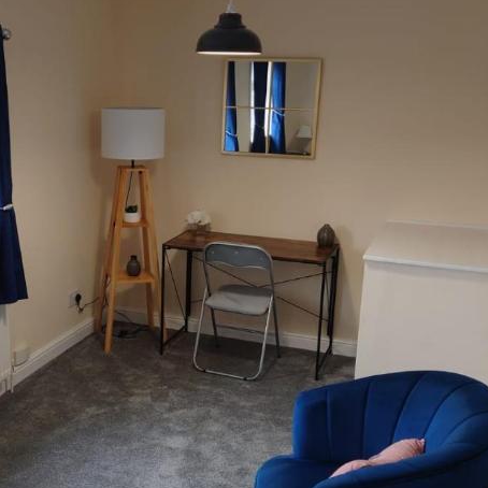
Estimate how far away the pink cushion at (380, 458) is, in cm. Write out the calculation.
Opposite edges: (333, 472), (425, 444)
True size ≈ 30.9 cm
Size in pixels = √((425 - 333)² + (472 - 444)²) = 96 px
Focal length ≈ 770 px
Depth = focal length × true size / size in pixels = 770 × 30.9 / 96 = 247.8 cm
